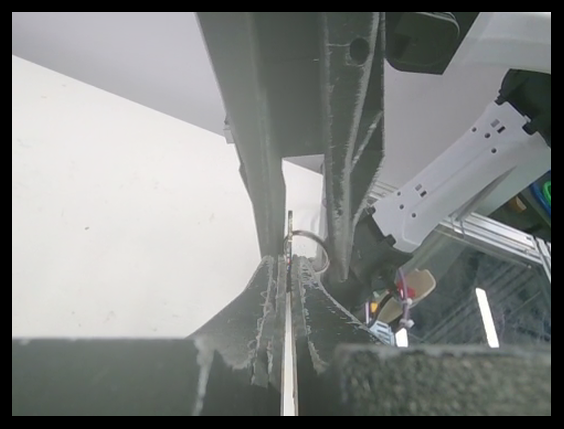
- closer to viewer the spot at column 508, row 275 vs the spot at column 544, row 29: spot at column 544, row 29
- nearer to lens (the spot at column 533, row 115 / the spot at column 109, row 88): spot at column 533, row 115
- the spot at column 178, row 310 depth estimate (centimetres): 51.7
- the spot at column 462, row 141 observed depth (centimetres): 47.4
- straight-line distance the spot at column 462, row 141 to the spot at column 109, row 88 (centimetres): 63.0
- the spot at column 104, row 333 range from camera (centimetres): 46.5
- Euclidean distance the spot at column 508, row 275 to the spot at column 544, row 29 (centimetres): 61.6
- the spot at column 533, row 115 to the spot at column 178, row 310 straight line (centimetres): 44.0
